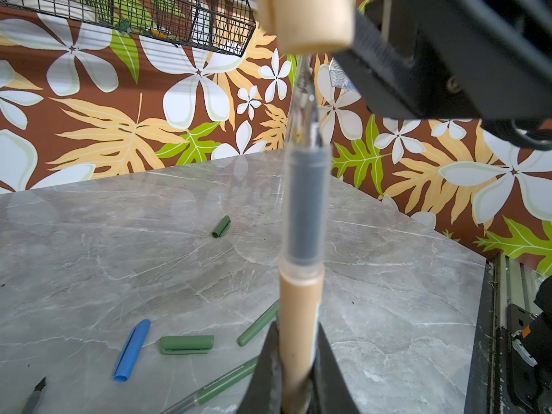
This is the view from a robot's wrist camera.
Camera distance of the green pen at pixel (256, 325) (m)? Digits only.
Answer:
0.307
Say whether the green cap at pixel (186, 345) is located less than 0.4 m from the camera that shot this. Return a boolean.
Answer:
True
How far is the green pen at pixel (256, 325) located from the surface at (520, 225) (m)? Digits only.
Answer:
0.640
Okay, how far behind the surface at (46, 389) does the surface at (181, 36) sit (m)? Digits only.
Answer:
0.274
Nearer to camera: the surface at (166, 296), or the blue cap at pixel (132, 349)?
Answer:
blue cap at pixel (132, 349)
Estimate the camera's range to the surface at (246, 156). Report lengths in m. Digits only.
Answer:
0.782
